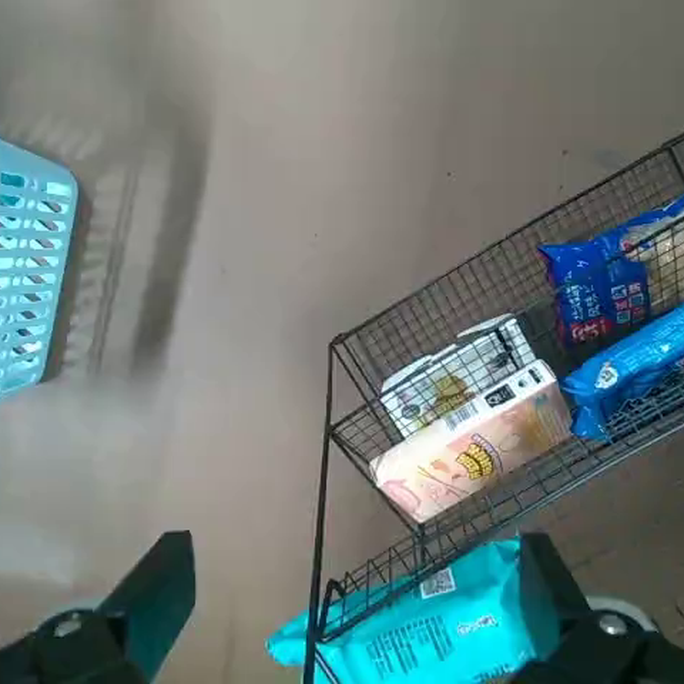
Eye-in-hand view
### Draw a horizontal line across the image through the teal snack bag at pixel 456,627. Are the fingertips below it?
no

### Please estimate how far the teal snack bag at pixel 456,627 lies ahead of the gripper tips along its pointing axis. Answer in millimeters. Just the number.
67

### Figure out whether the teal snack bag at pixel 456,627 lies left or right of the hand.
right

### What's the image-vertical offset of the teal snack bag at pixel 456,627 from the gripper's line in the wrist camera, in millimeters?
72 down

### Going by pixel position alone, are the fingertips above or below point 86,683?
above

